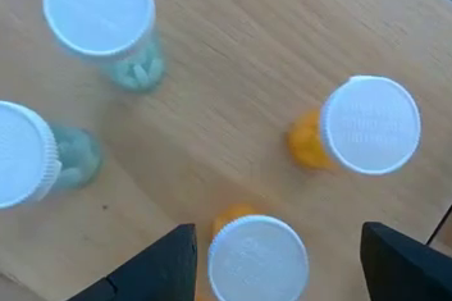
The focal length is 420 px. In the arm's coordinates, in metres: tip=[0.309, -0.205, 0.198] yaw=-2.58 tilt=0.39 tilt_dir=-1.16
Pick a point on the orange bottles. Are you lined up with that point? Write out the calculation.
Orange bottles: pixel (259, 267)
Going straight down, the gripper lands at: (286, 239)
Error right in the picture ≈ -0.008 m
Error up in the picture ≈ -0.007 m
Picture right, in the arm's axes = (cos(yaw), sin(yaw)) = (cos(-2.58), sin(-2.58)) = (-0.846, -0.533)
Picture up, in the arm's axes = (-sin(yaw), cos(yaw)) = (0.533, -0.846)
Move = error right × picture right + error up × picture up = -0.008 × (-0.846, -0.533) + (-0.007) × (0.533, -0.846) = (0.003, 0.010) m
New position = tip + move = (0.309, -0.205) + (0.003, 0.010) = (0.312, -0.195) m
Length of the move = √(0.003² + 0.010²) = 0.010 m
Lined up (within 0.02 m)? 0.010 < 0.02, so yes
